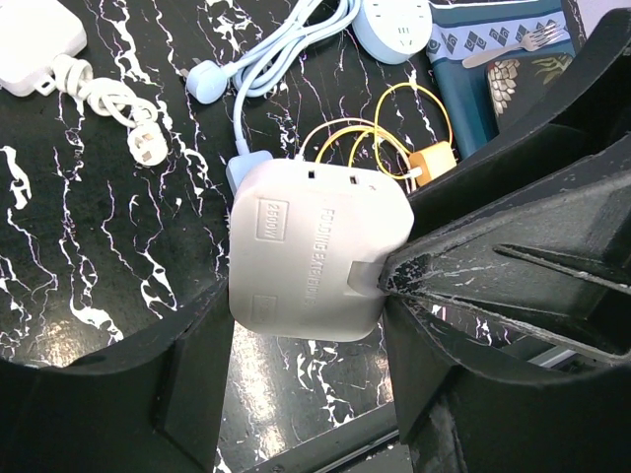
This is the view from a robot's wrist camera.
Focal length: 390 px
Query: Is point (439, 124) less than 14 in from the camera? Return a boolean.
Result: False
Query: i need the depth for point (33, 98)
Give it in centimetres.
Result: 32.0 cm.
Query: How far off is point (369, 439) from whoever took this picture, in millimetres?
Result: 411 mm.
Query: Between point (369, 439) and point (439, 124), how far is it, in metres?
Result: 0.383 m.
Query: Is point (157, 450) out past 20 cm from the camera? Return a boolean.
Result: False
